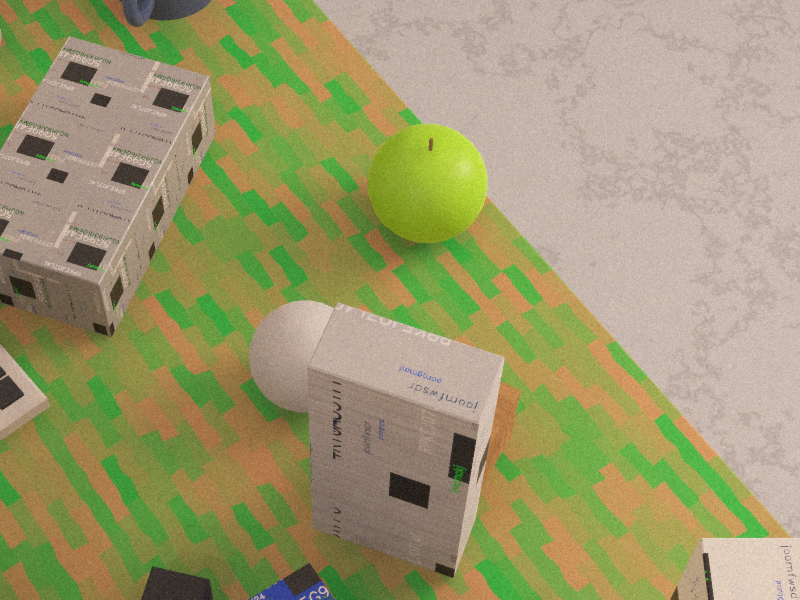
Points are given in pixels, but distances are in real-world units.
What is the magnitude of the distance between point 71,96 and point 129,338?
0.526 feet

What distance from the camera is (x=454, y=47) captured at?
212.9cm

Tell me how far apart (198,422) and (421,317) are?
156mm

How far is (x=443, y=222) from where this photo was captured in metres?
0.968

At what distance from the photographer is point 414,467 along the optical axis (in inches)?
31.08

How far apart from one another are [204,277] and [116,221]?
0.078m

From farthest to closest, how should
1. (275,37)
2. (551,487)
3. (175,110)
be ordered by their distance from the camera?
(275,37) → (175,110) → (551,487)

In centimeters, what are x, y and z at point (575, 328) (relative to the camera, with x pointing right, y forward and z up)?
(11.1, 98.1, -1.8)

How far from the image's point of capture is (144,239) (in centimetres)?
97.0

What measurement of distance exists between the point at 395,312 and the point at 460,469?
0.739 feet

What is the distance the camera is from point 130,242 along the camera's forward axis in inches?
37.24

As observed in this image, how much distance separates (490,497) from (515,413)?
2.05 inches

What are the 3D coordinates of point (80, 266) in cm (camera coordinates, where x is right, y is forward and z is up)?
(-18.9, 92.0, 2.0)

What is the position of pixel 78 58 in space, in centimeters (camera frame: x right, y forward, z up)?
(-20.8, 100.5, 15.6)

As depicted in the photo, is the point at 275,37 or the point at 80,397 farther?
the point at 275,37

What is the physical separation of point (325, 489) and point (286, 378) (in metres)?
0.077

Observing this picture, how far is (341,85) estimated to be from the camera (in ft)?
3.544

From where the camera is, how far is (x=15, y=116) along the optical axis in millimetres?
1056

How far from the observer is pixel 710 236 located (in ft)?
6.477

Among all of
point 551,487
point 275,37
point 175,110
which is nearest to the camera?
point 551,487

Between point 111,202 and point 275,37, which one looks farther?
point 275,37

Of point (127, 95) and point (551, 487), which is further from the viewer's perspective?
point (127, 95)

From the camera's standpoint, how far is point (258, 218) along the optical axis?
1.018 m
